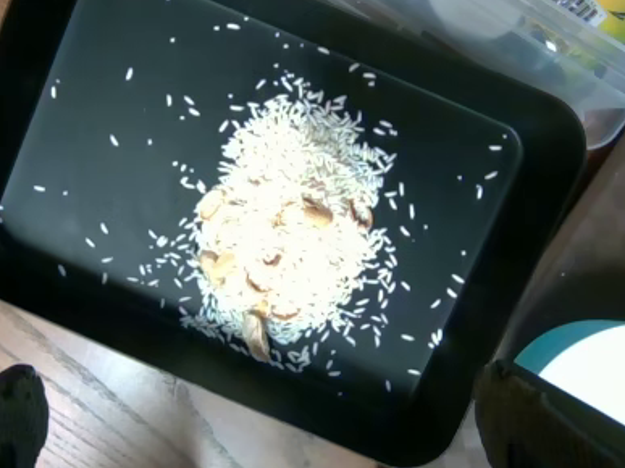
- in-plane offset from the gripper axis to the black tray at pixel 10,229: Left 13.5 centimetres, down 6.6 centimetres.
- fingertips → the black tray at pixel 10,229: 23.6 centimetres.
